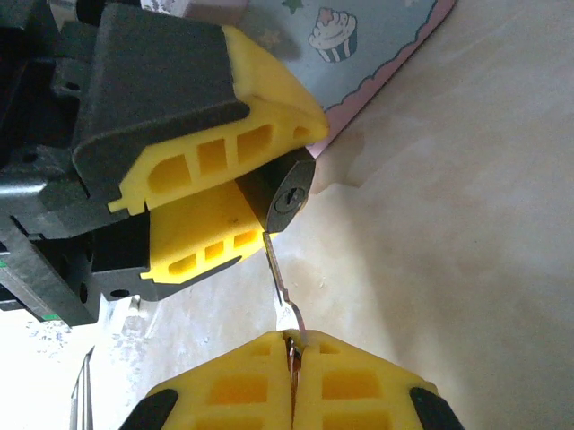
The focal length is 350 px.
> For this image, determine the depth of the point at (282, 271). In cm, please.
16.1 cm
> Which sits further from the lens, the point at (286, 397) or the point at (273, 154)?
The point at (273, 154)
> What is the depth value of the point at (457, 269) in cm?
9.0 cm
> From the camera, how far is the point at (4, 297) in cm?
10.0 cm
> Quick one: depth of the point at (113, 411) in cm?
34.0 cm
